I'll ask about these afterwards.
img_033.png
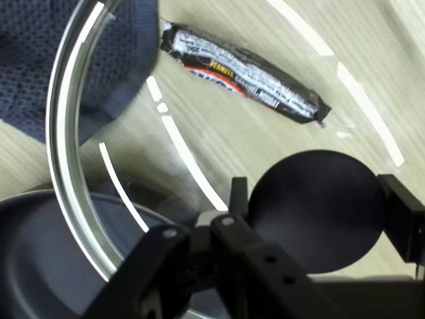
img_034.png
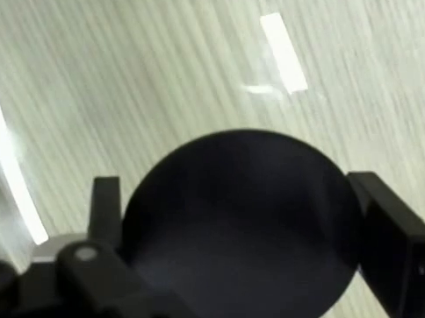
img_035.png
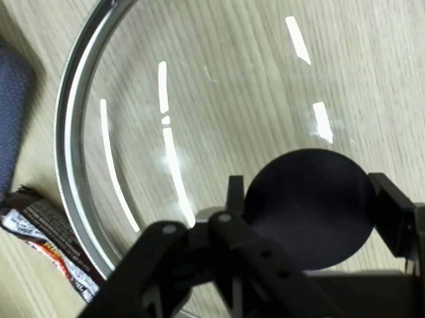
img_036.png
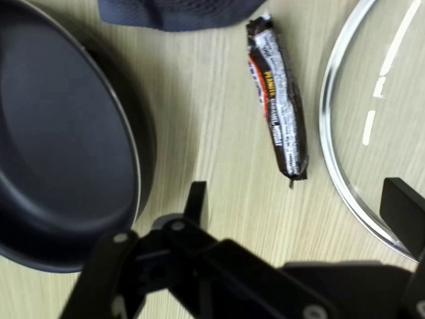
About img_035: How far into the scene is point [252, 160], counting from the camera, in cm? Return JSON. {"result_cm": 23.5}
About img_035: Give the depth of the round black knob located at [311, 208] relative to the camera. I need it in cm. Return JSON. {"result_cm": 14.4}
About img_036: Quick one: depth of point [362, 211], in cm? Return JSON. {"result_cm": 28.7}
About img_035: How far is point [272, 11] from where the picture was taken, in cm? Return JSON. {"result_cm": 20.7}
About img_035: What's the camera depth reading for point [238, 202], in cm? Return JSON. {"result_cm": 13.7}
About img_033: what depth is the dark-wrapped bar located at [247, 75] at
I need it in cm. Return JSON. {"result_cm": 26.7}
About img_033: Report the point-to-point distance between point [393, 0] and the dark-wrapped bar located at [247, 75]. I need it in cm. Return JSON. {"result_cm": 11.9}
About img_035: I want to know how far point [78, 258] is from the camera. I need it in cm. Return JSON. {"result_cm": 24.4}
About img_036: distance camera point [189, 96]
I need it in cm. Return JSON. {"result_cm": 30.3}
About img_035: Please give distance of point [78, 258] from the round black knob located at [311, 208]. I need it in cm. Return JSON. {"result_cm": 17.1}
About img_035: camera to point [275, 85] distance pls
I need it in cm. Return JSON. {"result_cm": 21.9}
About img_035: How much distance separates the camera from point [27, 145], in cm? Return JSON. {"result_cm": 25.8}
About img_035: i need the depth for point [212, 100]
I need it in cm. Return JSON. {"result_cm": 22.8}
